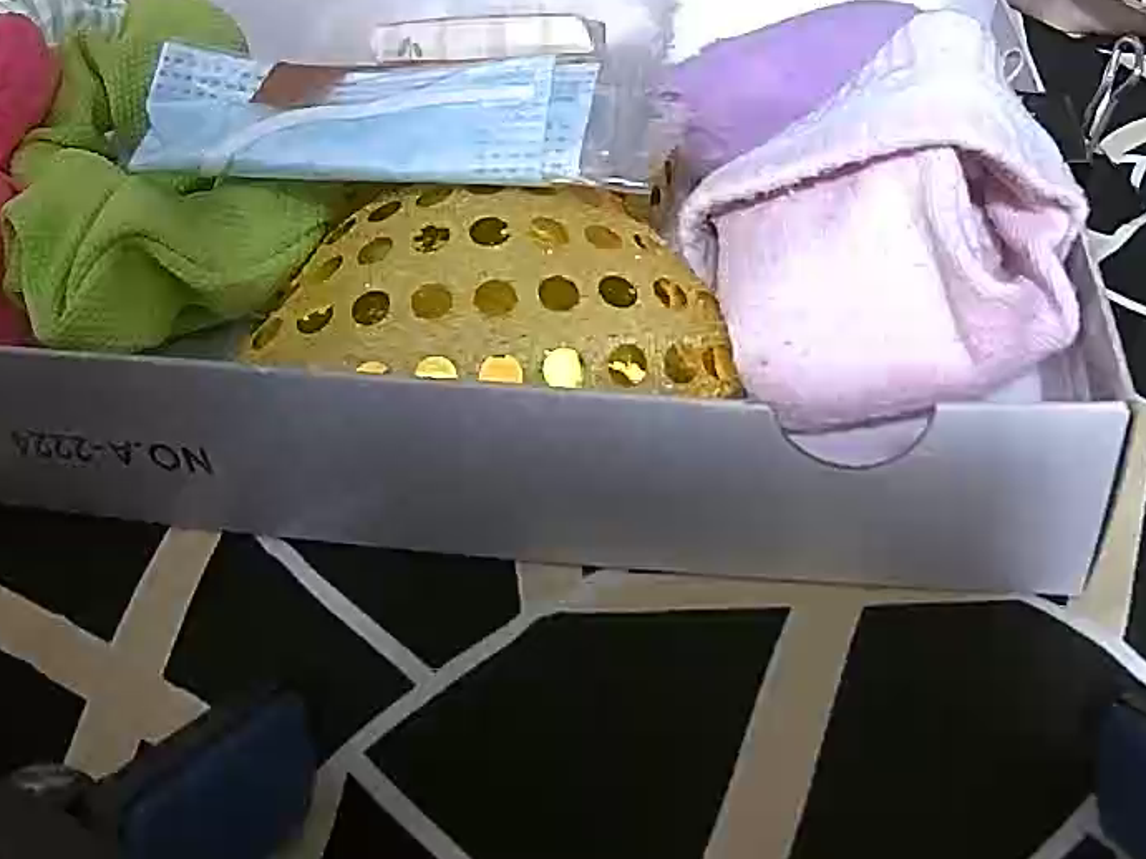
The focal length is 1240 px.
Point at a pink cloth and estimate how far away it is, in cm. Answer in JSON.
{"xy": [879, 254], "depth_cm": 18.3}
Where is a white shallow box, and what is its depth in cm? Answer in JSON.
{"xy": [999, 495], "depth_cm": 16.5}
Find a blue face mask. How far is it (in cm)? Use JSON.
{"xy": [511, 120], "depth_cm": 18.7}
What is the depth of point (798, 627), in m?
0.17
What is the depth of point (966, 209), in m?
0.18
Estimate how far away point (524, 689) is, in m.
0.16
